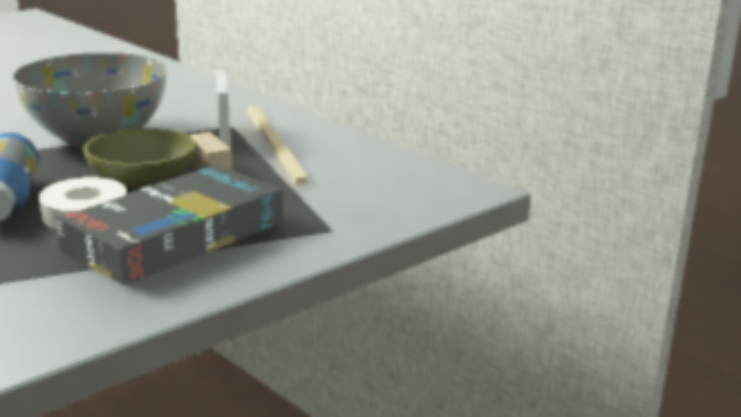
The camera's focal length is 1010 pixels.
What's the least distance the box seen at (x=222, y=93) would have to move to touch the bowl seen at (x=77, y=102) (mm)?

49 millimetres

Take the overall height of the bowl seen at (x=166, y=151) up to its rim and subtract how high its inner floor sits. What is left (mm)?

30 millimetres

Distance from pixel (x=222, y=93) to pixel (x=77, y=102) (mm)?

135 millimetres

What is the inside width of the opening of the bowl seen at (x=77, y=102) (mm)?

145 millimetres

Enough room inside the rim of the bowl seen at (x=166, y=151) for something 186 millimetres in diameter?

no

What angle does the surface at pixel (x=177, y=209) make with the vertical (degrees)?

90°

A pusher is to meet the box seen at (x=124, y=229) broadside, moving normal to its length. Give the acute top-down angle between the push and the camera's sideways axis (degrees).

41°

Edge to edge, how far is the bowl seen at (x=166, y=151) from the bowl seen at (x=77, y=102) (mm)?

13 millimetres

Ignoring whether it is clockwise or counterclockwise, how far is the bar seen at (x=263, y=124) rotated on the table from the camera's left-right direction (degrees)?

72°

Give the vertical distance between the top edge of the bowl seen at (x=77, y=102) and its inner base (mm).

66 millimetres

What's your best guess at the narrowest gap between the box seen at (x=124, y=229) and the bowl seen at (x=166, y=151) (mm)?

31 millimetres

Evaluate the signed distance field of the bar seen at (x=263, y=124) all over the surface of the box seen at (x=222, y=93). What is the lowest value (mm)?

29 millimetres

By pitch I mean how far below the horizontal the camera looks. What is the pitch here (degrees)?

23°

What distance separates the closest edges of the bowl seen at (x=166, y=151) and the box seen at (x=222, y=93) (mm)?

49 millimetres

